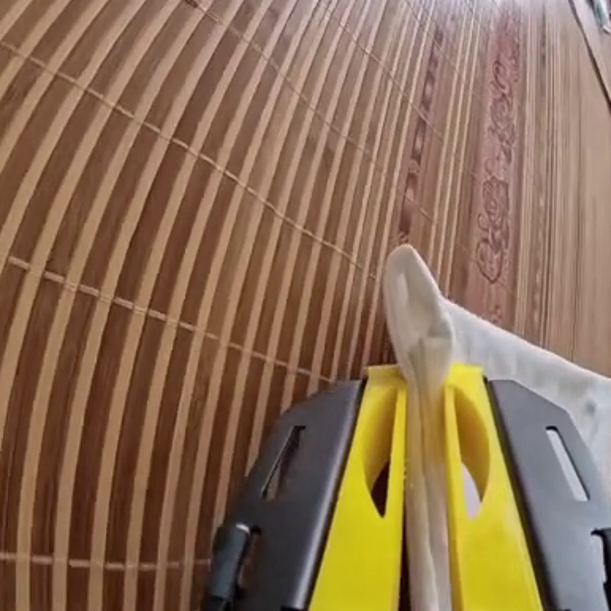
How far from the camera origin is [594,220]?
0.742 metres

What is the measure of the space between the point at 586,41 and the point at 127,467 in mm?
1215

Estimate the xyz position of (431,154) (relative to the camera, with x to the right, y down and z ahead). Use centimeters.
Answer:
(10.3, -13.2, 36.5)

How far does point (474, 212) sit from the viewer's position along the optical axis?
1.322 feet

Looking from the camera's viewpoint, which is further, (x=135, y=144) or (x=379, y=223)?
(x=379, y=223)

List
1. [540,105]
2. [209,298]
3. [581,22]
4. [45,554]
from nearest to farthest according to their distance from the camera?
[45,554]
[209,298]
[540,105]
[581,22]

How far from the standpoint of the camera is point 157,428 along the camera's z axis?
19.2 centimetres

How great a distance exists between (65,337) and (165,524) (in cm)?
9.1

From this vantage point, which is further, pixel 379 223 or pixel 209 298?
pixel 379 223

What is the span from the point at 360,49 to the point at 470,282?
0.220m

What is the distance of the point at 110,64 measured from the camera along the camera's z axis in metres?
0.187

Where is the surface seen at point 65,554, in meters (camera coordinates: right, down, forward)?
(-0.104, 0.095, 0.155)

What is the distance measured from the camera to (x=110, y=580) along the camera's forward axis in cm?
16.4

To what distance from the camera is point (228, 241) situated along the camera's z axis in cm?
22.8

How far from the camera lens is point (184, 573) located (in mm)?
186

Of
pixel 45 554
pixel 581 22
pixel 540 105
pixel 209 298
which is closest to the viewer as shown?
pixel 45 554

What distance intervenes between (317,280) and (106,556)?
0.181m

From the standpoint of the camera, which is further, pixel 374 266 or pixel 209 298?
pixel 374 266

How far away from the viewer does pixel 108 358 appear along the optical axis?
0.182 m

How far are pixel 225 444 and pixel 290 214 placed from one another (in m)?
0.129

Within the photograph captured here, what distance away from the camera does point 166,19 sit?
206 mm

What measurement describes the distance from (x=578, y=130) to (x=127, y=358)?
0.858 meters

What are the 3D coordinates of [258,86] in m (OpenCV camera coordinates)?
(-0.031, -0.124, 0.245)
